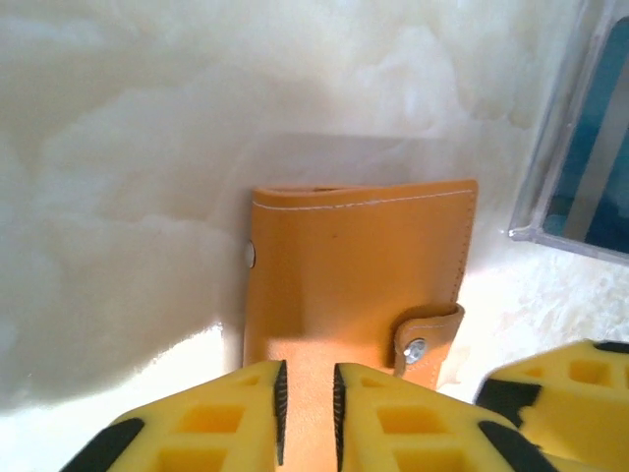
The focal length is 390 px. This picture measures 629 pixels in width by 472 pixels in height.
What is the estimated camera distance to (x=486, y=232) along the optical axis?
16.5cm

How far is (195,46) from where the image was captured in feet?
0.247

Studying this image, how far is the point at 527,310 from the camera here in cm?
22.1

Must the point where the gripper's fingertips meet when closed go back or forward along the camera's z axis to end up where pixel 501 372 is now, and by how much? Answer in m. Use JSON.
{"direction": "forward", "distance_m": 0.024}

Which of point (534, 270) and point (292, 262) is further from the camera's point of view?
point (534, 270)

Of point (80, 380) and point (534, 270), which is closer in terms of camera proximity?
point (80, 380)

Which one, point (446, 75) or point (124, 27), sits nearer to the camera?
point (124, 27)

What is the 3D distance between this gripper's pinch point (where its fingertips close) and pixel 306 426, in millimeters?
28

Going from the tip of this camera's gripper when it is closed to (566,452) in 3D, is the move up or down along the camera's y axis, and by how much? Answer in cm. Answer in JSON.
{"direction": "down", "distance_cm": 2.8}

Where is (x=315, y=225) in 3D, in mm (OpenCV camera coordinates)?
(2, -3, 90)

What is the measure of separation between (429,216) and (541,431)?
0.072 meters

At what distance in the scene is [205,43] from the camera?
0.250ft

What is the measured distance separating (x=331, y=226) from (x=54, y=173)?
0.186 feet

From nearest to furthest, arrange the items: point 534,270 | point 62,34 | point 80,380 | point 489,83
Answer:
1. point 62,34
2. point 80,380
3. point 489,83
4. point 534,270

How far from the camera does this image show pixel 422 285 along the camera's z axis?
0.116m

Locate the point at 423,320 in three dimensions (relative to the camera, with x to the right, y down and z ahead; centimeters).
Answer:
(3.5, 2.5, 11.8)

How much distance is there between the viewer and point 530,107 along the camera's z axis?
15.1cm

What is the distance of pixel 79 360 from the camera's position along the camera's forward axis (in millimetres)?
83

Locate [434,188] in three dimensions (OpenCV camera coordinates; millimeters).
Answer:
(35, -14, 107)

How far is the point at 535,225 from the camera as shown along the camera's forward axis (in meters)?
0.180

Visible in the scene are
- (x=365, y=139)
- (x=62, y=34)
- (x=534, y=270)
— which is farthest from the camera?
(x=534, y=270)

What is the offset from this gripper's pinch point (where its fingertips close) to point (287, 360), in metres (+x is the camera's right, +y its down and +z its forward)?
(-0.006, -0.003, 0.007)

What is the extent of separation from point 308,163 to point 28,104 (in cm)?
5.9

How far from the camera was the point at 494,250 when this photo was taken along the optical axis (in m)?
0.174

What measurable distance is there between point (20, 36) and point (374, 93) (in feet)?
0.255

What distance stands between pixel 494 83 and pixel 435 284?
7.4 centimetres
